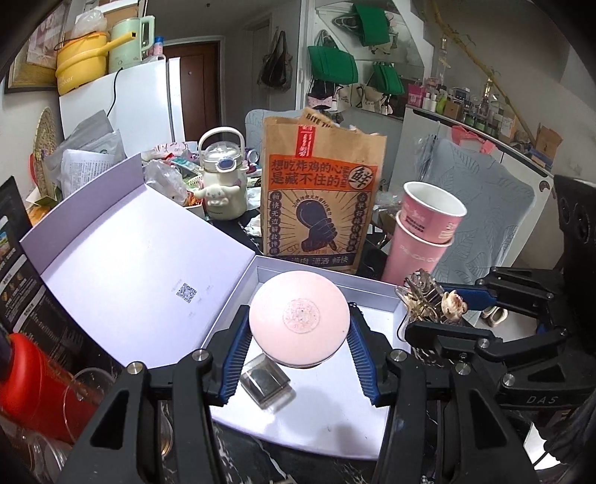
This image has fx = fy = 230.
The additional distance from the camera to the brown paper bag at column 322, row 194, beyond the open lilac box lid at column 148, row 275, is six centimetres.
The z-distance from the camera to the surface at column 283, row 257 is thirty-three centimetres.
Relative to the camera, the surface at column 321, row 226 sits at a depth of thirty-one centimetres.
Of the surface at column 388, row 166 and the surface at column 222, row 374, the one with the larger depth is the surface at column 388, row 166.
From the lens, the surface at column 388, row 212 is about one hundred fifty-four centimetres away.
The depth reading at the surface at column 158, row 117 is sixty-four centimetres.
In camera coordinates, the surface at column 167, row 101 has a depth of sixty-three centimetres.
